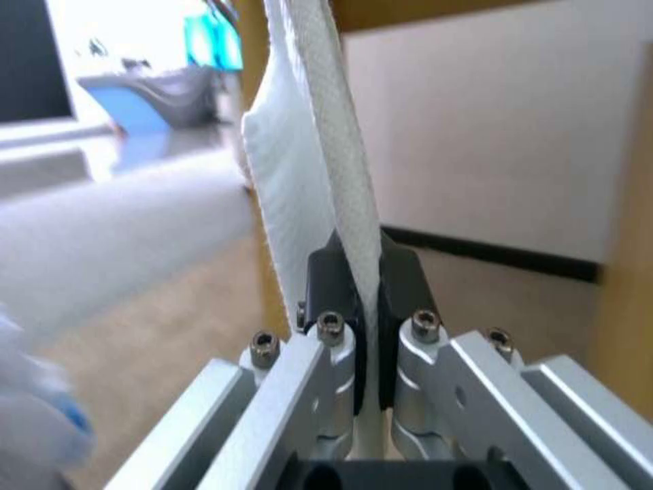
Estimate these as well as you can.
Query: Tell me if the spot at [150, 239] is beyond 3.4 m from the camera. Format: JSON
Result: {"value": false}
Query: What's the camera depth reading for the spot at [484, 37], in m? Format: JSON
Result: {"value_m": 1.02}
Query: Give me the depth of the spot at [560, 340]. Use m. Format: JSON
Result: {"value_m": 0.81}
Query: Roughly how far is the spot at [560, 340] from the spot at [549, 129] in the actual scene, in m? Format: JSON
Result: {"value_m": 0.47}
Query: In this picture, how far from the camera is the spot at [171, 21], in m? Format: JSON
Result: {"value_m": 5.02}
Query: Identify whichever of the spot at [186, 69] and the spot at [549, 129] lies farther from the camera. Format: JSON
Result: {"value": "spot at [186, 69]"}
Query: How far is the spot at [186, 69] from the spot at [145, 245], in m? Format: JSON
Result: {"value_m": 4.39}
